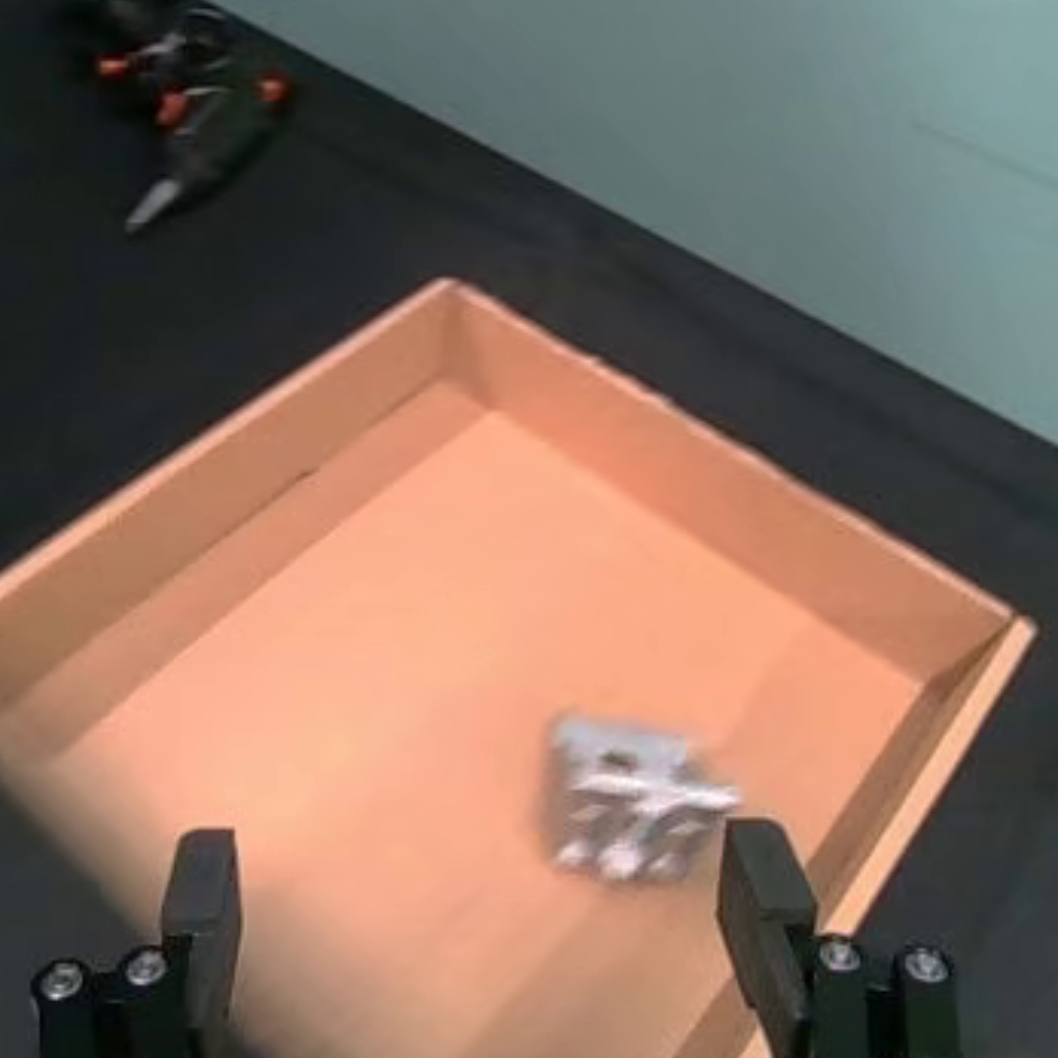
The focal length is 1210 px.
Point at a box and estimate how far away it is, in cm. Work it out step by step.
Position in the image: (315, 638)
Edge pixels: (237, 1017), (632, 386)
Size in the image = sqrt((632 - 237)^2 + (1017 - 386)^2) = 744 px
Real size ≈ 20.7 cm
Depth = focal length * real size / size in the image = 1210 * 20.7 / 744 = 33.7 cm
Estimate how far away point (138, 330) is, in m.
0.426
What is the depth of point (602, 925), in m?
0.286
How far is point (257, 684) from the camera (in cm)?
32.6
